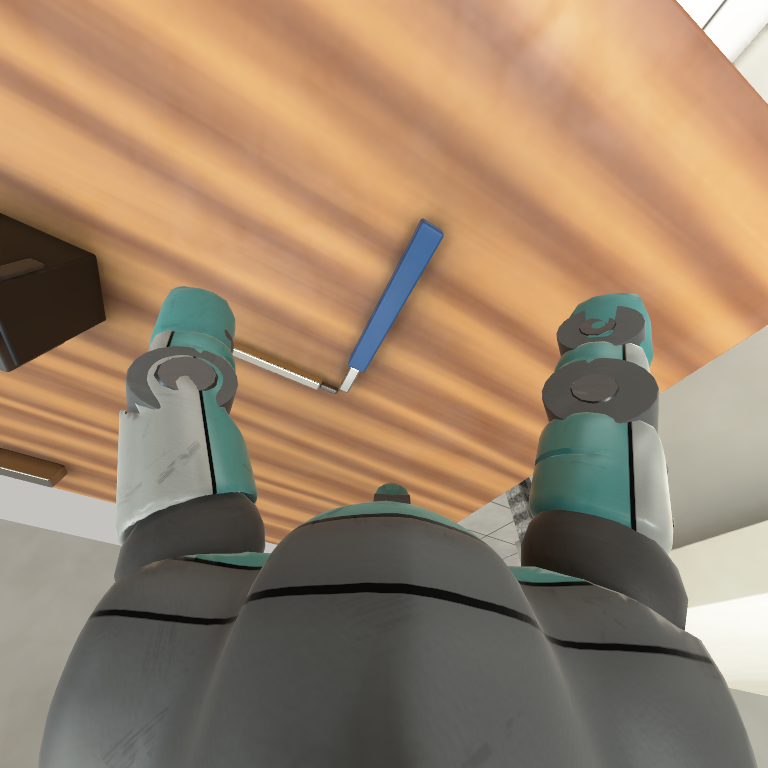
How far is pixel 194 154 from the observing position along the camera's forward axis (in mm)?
164

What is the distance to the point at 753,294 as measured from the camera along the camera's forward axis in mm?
193

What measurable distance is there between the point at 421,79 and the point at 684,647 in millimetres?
215

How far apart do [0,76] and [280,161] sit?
0.486ft

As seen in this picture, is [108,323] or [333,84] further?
[108,323]

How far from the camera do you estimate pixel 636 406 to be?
60 mm

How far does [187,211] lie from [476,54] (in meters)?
0.186

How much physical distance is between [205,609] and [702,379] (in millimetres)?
706

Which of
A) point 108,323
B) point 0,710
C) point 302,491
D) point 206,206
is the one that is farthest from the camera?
point 0,710

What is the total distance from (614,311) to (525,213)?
0.404 ft

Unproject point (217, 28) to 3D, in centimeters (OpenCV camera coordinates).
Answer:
(-8.0, -17.0, 13.3)

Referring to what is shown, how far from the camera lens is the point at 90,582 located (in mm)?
2625

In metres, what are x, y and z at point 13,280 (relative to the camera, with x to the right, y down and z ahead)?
(-0.214, -0.060, 0.161)

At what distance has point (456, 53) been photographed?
0.437 feet

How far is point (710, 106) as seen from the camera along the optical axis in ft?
0.455

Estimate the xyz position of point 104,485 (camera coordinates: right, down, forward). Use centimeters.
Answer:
(-42.3, 15.4, 42.1)

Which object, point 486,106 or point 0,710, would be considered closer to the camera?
point 486,106

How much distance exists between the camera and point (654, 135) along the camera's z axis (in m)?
0.146

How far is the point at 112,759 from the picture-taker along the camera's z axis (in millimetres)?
32

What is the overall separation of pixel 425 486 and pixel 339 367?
0.211 m

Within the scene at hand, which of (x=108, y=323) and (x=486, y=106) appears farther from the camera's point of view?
(x=108, y=323)

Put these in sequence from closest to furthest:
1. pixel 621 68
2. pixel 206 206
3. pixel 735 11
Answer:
pixel 621 68 < pixel 206 206 < pixel 735 11

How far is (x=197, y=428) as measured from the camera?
0.200 feet
